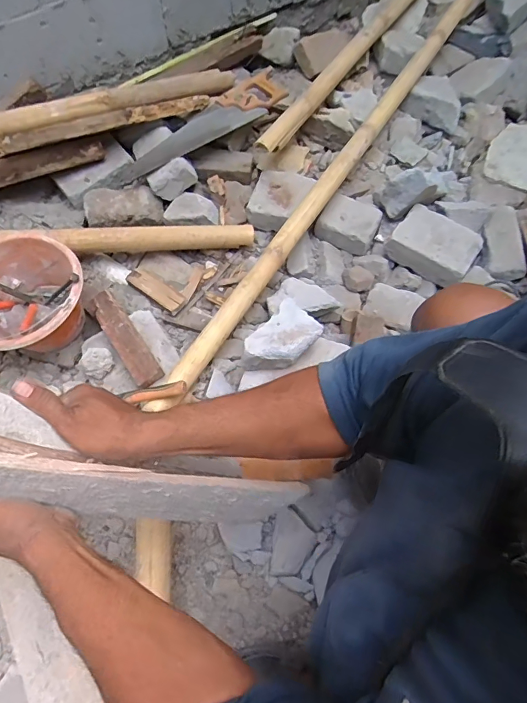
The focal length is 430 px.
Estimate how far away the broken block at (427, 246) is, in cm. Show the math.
Edge pixels: (396, 225), (470, 267)
Real size ≈ 21.0 cm
Size in the image = √((470 - 396)² + (267 - 225)²) = 85 px
Depth = focal length · real size / size in the image = 430 · 21.0 / 85 = 106.2 cm
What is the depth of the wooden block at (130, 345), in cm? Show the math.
Edge pixels: (96, 294), (153, 384)
Real size ≈ 23.3 cm
Size in the image = √((153 - 96)² + (384 - 294)²) = 107 px
Depth = focal length · real size / size in the image = 430 · 23.3 / 107 = 93.6 cm
